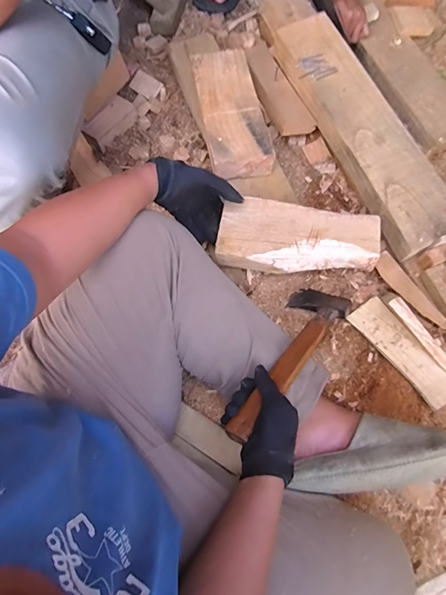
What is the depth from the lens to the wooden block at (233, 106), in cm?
74.2
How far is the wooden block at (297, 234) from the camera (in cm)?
65.4
